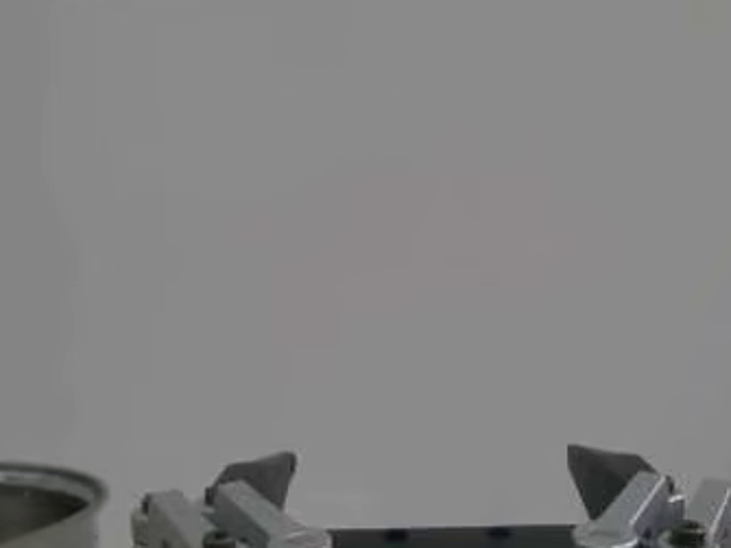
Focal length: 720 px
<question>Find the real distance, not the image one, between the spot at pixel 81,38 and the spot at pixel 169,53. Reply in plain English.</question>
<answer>The Euclidean distance from the spot at pixel 81,38 to the spot at pixel 169,53 measures 3.1 in.</answer>
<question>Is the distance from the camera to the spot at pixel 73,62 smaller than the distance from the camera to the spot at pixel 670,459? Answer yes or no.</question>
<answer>No</answer>
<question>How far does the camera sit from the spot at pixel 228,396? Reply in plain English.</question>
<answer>Relative to the camera, the spot at pixel 228,396 sits at a depth of 23.9 in.</answer>
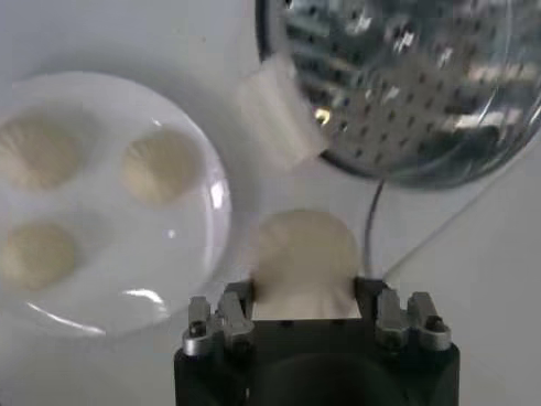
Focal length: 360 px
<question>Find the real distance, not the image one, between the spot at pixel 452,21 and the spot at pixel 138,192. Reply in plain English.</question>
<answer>The Euclidean distance from the spot at pixel 452,21 to the spot at pixel 138,192 measures 15.7 in.</answer>
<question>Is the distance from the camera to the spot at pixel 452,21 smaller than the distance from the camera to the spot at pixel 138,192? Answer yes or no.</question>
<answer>Yes</answer>
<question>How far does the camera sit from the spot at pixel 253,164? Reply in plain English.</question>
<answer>Relative to the camera, the spot at pixel 253,164 sits at a depth of 19.9 in.</answer>
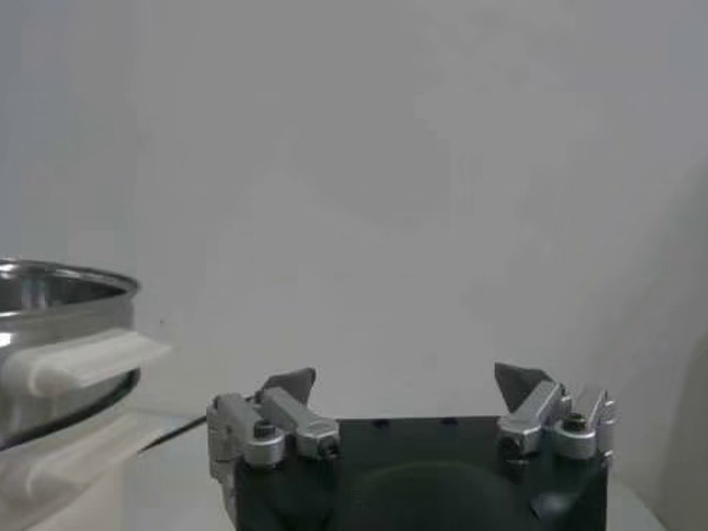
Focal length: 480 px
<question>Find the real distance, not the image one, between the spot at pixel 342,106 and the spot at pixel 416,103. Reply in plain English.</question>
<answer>The Euclidean distance from the spot at pixel 342,106 to the spot at pixel 416,103 measures 3.6 in.</answer>
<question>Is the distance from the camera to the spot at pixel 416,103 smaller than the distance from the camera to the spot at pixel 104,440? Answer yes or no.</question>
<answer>No</answer>
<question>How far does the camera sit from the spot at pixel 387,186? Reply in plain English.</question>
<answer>Relative to the camera, the spot at pixel 387,186 sits at a depth of 23.6 in.</answer>
